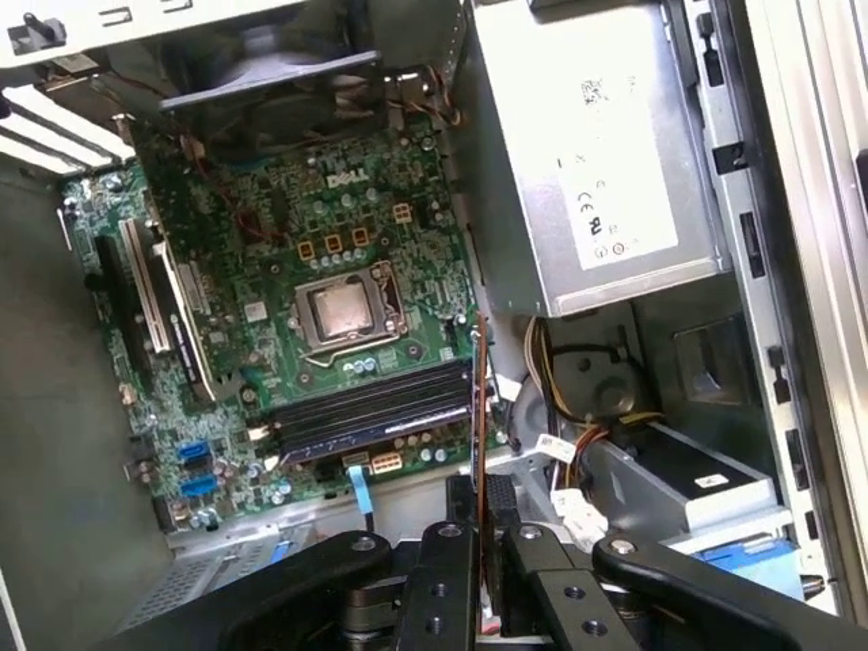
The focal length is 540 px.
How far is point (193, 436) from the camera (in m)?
0.358
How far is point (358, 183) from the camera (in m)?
0.355
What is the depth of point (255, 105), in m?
0.234
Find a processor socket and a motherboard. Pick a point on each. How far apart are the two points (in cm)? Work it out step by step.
Processor socket: at (350, 311), depth ≈ 35.4 cm
Motherboard: at (285, 299), depth ≈ 35.6 cm
Offset in the image plane ≈ 4.4 cm
Depth offset = 35.6 - 35.4 = 0.2 cm
Distance = √(offset in the image plane² + depth offset²) = √(4.4² + 0.2²) = 4.4 cm
